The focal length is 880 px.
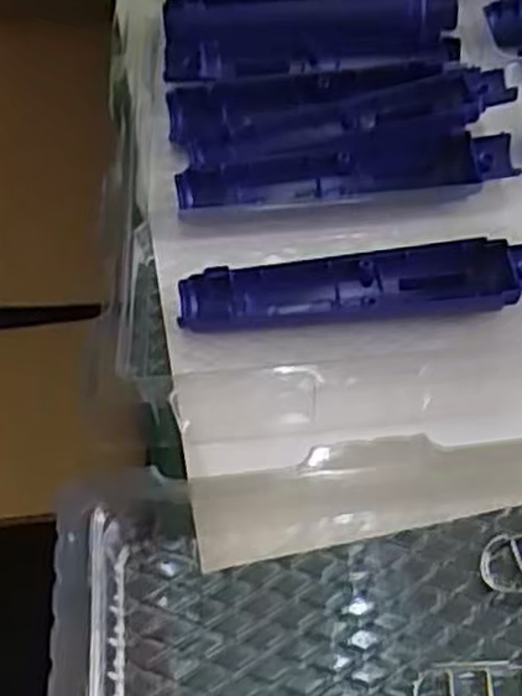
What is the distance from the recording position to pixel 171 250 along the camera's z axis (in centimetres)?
44.5

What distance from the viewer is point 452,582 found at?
310 millimetres

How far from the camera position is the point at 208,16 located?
515mm

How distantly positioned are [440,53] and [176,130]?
15.1 cm

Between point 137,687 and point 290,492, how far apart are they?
0.283 ft

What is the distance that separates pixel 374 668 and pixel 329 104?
292 millimetres

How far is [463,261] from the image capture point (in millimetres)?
397

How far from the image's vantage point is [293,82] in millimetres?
485

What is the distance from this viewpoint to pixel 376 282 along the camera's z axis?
0.396 meters

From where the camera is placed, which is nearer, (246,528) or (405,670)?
(405,670)

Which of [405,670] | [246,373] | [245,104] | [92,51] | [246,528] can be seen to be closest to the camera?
[405,670]

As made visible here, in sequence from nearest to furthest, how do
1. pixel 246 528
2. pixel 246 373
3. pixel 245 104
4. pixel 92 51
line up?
pixel 246 528, pixel 246 373, pixel 245 104, pixel 92 51

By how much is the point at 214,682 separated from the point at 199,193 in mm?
239

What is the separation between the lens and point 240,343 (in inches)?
15.67

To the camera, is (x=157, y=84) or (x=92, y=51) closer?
(x=157, y=84)

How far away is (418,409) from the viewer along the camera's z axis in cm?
35.8

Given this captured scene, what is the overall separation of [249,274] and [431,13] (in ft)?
0.720

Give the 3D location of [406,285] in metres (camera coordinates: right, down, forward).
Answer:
(0.066, -0.028, 0.398)

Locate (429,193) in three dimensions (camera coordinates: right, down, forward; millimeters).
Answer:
(82, -75, 427)

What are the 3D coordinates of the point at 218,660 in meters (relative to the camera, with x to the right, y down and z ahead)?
(-0.015, 0.108, 0.302)

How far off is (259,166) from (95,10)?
0.440 metres

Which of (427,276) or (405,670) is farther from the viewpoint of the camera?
(427,276)

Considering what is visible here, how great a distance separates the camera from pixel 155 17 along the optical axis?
0.538 metres
